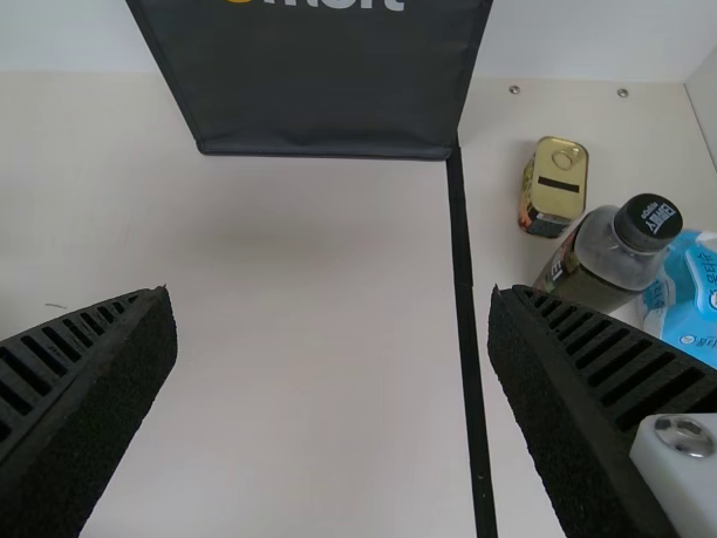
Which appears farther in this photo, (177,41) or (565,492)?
(177,41)

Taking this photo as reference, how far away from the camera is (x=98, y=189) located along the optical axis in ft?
1.700

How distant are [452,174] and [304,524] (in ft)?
1.266

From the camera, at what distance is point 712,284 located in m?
0.401

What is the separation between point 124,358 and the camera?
8.9cm

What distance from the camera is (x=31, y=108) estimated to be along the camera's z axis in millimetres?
566

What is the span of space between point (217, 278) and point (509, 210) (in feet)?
1.058

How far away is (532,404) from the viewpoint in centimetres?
8.8

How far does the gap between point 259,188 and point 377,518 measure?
1.158 feet

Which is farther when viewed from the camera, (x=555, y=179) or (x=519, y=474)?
(x=555, y=179)

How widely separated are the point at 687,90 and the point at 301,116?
19.59 inches

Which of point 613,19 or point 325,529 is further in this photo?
point 613,19

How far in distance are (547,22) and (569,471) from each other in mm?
576

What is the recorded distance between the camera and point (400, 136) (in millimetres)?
508

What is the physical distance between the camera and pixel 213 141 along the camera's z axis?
0.522 meters

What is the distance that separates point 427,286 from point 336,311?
0.313ft

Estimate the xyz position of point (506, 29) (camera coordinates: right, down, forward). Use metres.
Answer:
(0.172, -0.278, 0.529)

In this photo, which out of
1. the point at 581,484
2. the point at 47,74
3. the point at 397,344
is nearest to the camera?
the point at 581,484

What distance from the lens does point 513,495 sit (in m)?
0.391

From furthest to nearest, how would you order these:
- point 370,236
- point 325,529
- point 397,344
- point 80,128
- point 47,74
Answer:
1. point 47,74
2. point 80,128
3. point 370,236
4. point 397,344
5. point 325,529

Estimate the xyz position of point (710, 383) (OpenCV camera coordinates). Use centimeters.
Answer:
(5.7, 1.9, 7.2)

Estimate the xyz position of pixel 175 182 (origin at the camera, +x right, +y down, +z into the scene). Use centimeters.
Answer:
(-20.7, -9.8, 52.2)

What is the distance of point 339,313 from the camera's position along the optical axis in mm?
458
